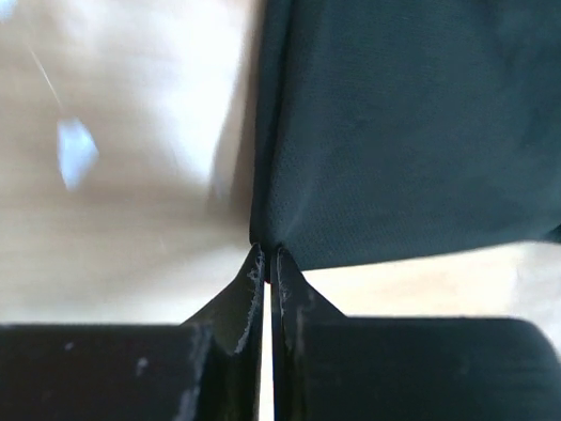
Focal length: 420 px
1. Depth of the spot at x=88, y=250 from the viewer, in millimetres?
127 millimetres
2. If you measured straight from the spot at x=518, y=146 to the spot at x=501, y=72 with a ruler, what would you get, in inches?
1.8 inches
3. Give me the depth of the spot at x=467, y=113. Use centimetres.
19.1 centimetres
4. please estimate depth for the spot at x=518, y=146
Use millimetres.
220 millimetres
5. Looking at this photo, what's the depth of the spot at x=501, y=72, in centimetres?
19.4 centimetres
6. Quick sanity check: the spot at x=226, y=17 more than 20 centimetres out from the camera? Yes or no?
no
